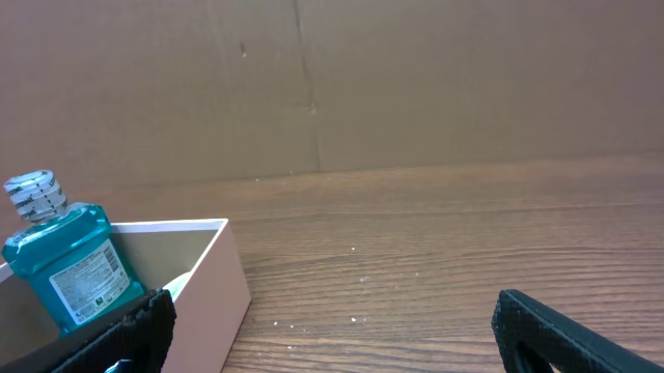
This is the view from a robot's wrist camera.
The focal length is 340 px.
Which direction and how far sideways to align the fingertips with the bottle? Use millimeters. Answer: Left by 225 mm.
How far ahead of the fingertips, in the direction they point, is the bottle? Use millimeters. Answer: 155 mm.
